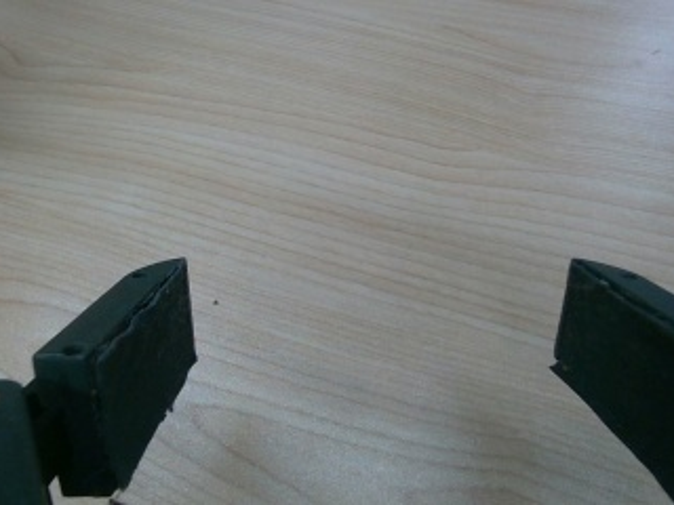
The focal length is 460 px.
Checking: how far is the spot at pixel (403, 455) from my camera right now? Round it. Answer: 11 cm.
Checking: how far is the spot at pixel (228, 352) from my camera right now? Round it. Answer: 13 cm.
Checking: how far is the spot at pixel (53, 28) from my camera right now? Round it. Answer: 24 cm.
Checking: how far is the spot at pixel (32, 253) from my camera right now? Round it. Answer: 15 cm.
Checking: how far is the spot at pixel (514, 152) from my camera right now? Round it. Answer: 18 cm.
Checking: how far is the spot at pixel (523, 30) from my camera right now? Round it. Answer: 24 cm.
